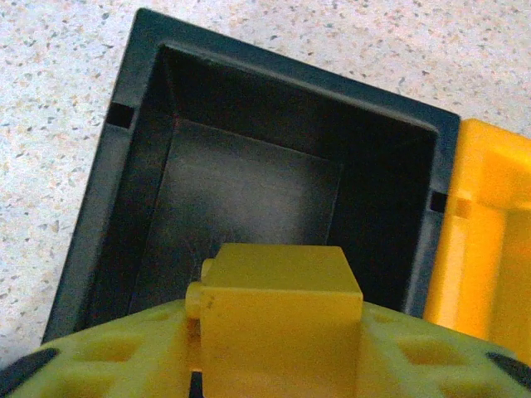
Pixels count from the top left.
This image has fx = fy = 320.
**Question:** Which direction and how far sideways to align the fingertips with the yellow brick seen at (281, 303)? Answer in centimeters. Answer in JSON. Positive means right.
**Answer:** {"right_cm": 0.3}

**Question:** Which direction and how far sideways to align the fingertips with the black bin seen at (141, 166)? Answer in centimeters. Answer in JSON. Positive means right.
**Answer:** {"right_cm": -4.8}

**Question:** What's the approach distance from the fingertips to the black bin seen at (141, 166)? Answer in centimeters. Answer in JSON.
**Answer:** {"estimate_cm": 4.3}

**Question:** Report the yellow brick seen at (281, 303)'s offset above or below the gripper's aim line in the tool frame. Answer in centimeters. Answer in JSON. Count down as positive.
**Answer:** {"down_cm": -1.6}

